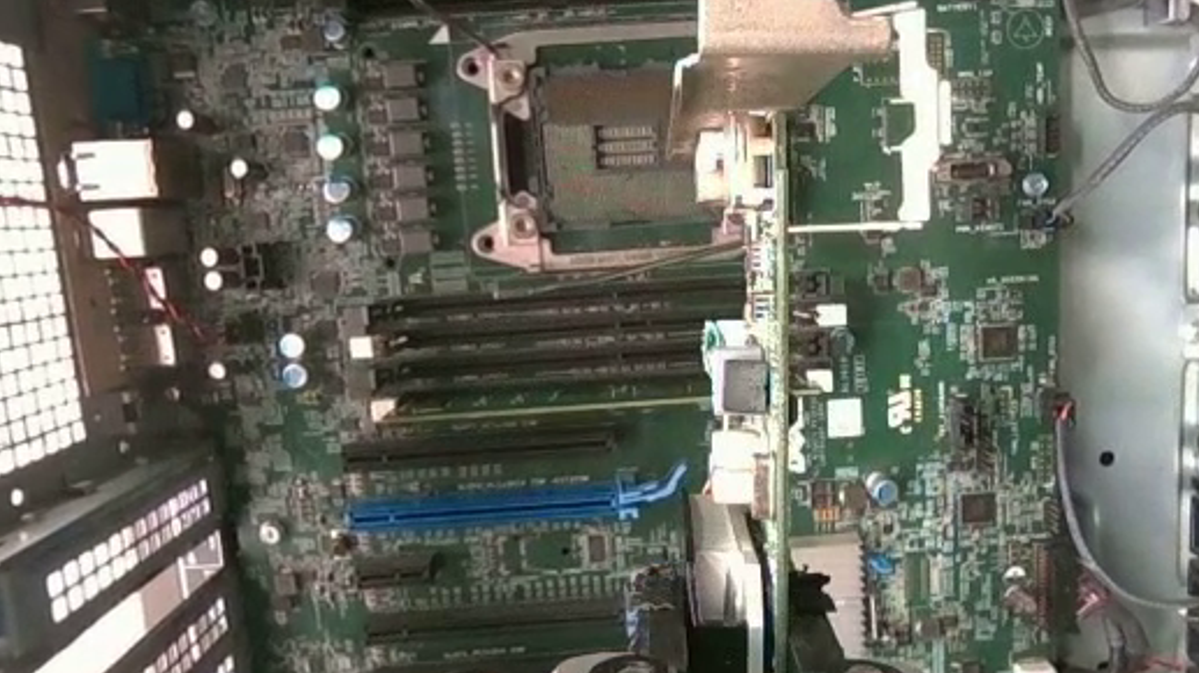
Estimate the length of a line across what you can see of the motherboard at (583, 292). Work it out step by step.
Actual span ~ 28.5 cm
Opposite edges: (191, 307), (1055, 275)
Span in the image = sqrt((1055 - 191)**2 + (307 - 275)**2) = 865 px
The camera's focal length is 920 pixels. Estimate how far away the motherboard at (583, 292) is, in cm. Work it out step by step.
Depth = focal length * actual span / span in the image = 920 * 28.5 / 865 = 30.3 cm
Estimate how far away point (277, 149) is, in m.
0.291
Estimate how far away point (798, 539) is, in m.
0.315
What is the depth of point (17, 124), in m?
0.246
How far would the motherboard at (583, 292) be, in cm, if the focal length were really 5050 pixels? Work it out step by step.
Depth = focal length * actual span / span in the image = 5050 * 28.5 / 865 = 166.4 cm
